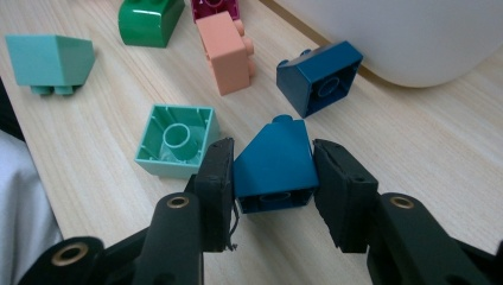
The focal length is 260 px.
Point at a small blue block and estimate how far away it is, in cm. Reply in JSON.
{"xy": [314, 77], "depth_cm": 11.9}
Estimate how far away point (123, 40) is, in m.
0.18
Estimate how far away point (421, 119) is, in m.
0.14
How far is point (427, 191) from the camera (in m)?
0.12
